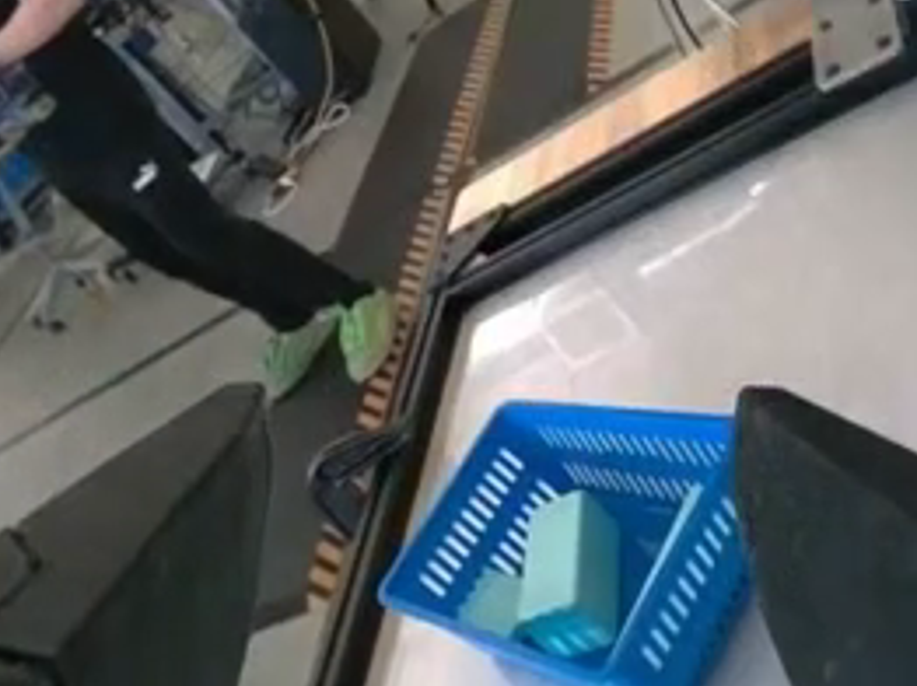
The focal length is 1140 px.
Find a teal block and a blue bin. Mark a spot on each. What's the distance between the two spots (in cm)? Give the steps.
Teal block: pixel (568, 607), depth ≈ 45.7 cm
Blue bin: pixel (614, 453), depth ≈ 50.4 cm
Difference across the image ≈ 6.0 cm
Depth difference = 50.4 − 45.7 = 4.7 cm
Total distance = √(difference across the image² + depth difference²) = √(6.0² + 4.7²) = 7.6 cm
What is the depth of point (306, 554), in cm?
243.1
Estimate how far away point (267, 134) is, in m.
4.833
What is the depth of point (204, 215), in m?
2.615
